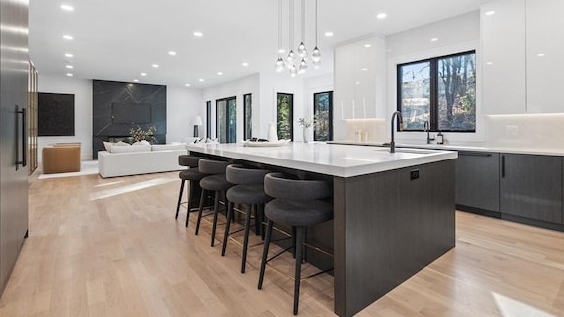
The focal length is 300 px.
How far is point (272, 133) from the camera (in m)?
3.819
